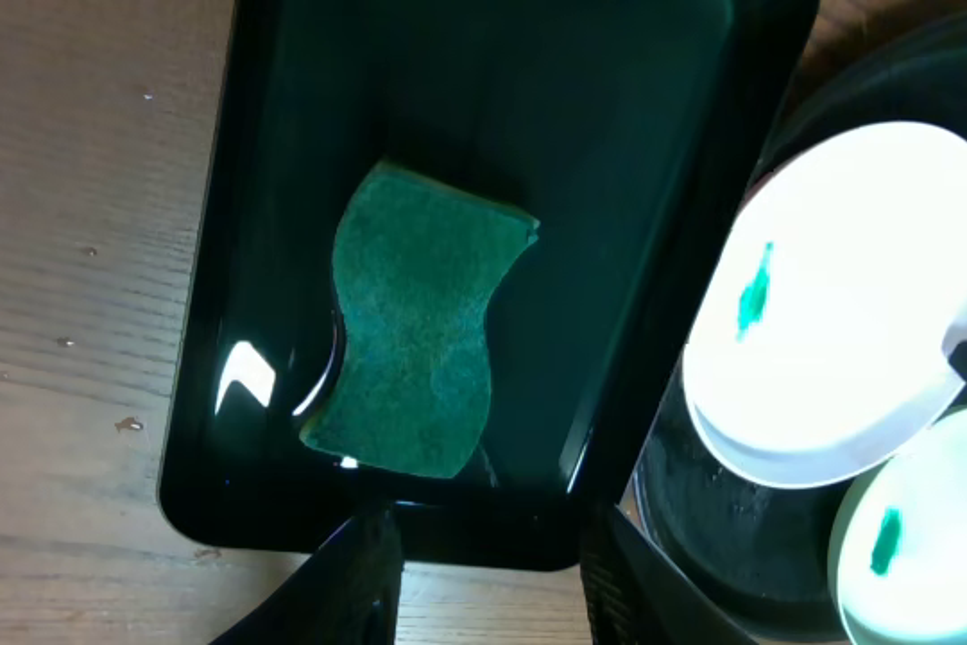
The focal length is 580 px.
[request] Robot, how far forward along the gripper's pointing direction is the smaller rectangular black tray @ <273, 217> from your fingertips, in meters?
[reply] The smaller rectangular black tray @ <273, 217>: 0.149 meters.
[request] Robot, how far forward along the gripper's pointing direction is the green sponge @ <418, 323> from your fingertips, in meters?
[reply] The green sponge @ <418, 323>: 0.129 meters.
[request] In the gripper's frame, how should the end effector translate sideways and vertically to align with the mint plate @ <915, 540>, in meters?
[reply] The in-plane displacement from the gripper axis to the mint plate @ <915, 540> amounts to 0.265 meters right and 0.207 meters down.
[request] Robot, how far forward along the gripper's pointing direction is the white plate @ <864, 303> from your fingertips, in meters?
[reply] The white plate @ <864, 303>: 0.201 meters.
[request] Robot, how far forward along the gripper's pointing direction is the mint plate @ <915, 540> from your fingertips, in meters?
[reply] The mint plate @ <915, 540>: 0.193 meters.
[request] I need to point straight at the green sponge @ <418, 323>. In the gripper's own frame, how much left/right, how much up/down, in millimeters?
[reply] It's 27 millimeters left and 26 millimeters down.
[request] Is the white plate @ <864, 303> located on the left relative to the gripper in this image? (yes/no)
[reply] No
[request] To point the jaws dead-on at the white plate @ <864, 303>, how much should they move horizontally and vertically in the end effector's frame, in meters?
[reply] Move the gripper 0.192 meters right and 0.049 meters down.
